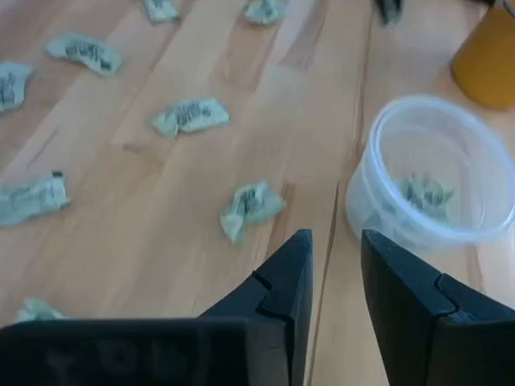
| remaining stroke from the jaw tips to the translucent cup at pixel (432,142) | 16.9cm |
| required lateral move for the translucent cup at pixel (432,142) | right |
